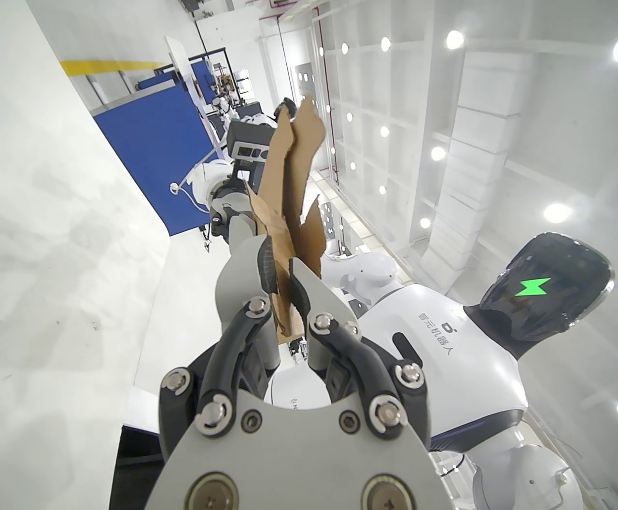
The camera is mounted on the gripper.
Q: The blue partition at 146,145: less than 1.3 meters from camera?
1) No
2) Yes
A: 2) Yes
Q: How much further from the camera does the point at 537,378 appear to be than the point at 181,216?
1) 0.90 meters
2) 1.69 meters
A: 2) 1.69 meters
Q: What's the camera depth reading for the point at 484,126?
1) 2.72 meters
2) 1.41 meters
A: 1) 2.72 meters
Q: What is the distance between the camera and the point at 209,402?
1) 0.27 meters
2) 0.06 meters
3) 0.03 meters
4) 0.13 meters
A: 2) 0.06 meters
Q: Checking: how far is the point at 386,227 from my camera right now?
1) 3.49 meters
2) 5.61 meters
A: 2) 5.61 meters
